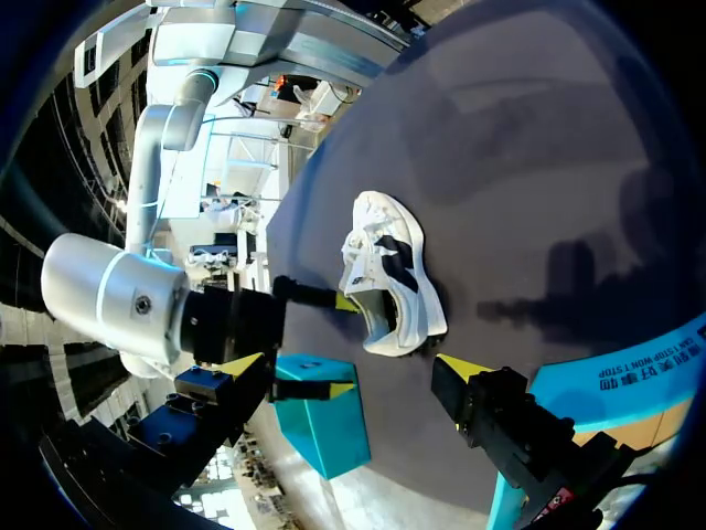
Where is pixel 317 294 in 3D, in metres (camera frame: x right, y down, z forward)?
(-0.039, 0.027, 0.264)

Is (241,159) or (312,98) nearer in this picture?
(312,98)

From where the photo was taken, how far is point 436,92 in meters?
0.304

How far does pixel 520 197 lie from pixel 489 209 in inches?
1.94

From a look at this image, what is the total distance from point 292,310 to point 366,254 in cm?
61.1

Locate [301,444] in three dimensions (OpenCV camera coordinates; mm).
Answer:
(-160, 565, 594)

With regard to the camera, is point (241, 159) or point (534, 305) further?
point (241, 159)

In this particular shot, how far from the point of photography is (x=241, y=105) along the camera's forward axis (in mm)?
2252

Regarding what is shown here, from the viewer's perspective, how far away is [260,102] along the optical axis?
2.267m

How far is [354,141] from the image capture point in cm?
50.8

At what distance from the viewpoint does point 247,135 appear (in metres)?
2.597

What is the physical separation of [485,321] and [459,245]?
11.5 cm

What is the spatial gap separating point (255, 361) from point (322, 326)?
1.903 feet

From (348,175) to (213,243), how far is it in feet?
14.549

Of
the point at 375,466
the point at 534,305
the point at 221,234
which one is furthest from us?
the point at 221,234

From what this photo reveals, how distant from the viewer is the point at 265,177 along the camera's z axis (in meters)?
3.630

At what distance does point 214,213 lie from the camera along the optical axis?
11.178 ft

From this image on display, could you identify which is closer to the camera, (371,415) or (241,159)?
(371,415)

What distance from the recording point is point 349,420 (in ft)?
1.575

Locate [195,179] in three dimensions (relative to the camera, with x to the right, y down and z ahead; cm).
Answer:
(-140.1, -82.3, 165.2)

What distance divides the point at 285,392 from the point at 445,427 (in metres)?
0.288

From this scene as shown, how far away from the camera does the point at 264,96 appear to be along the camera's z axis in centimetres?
217.7

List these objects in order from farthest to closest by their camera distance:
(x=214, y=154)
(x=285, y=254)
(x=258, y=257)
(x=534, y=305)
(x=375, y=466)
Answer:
(x=214, y=154)
(x=258, y=257)
(x=285, y=254)
(x=375, y=466)
(x=534, y=305)
